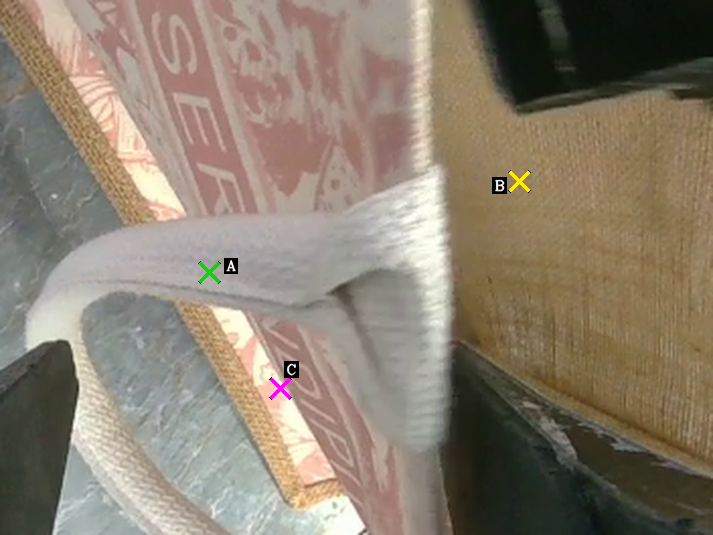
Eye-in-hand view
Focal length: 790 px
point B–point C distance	14.6 centimeters.
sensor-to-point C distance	38.1 centimeters.
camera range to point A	12.3 centimeters.
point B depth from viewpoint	34.3 centimeters.
